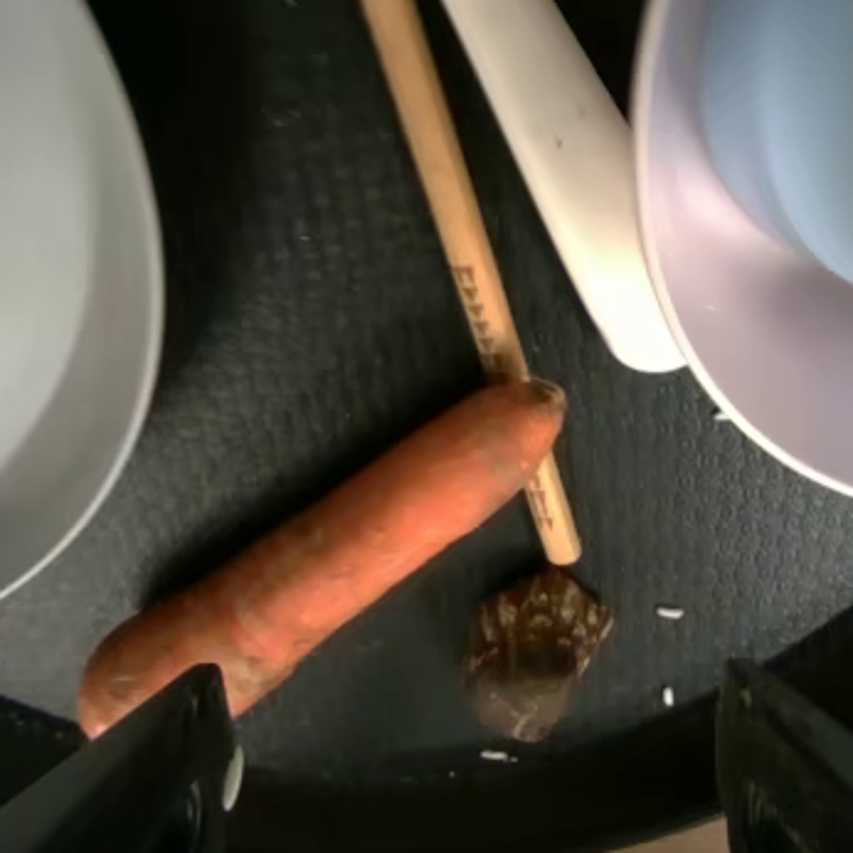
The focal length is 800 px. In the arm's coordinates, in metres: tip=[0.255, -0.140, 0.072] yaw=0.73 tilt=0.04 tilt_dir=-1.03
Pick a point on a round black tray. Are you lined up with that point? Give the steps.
Round black tray: at (316, 336)
Where the gripper would land: (478, 457)
Error right in the image ≈ -0.033 m
Error up in the image ≈ 0.014 m
Image right, in the arm's axes = (cos(yaw), sin(yaw)) = (cos(0.73), sin(0.73)) = (0.745, 0.667)
Image up, in the arm's axes = (-sin(yaw), cos(yaw)) = (-0.667, 0.745)
Move = error right × image right + error up × image up = -0.033 × (0.745, 0.667) + 0.014 × (-0.667, 0.745) = (-0.034, -0.012) m
Goal = tip + move = (0.255, -0.140) + (-0.034, -0.012) = (0.221, -0.152) m
Distance to move = √((-0.034)² + (-0.012)²) = 0.036 m
Lined up (within 0.02 m)? 0.036 ≥ 0.02, so no
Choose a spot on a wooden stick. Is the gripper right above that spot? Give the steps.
Wooden stick: at (509, 368)
Where the gripper would land: (478, 457)
Error right in the image ≈ 0.005 m
Error up in the image ≈ 0.010 m
Image right, in the arm's axes = (cos(yaw), sin(yaw)) = (cos(0.73), sin(0.73)) = (0.745, 0.667)
Image up, in the arm's axes = (-sin(yaw), cos(yaw)) = (-0.667, 0.745)
Move = error right × image right + error up × image up = 0.005 × (0.745, 0.667) + 0.010 × (-0.667, 0.745) = (-0.003, 0.011) m
Goal = tip + move = (0.255, -0.140) + (-0.003, 0.011) = (0.252, -0.129) m
Distance to move = √((-0.003)² + 0.011²) = 0.011 m
Lined up (within 0.02 m)? 0.011 < 0.02, so yes
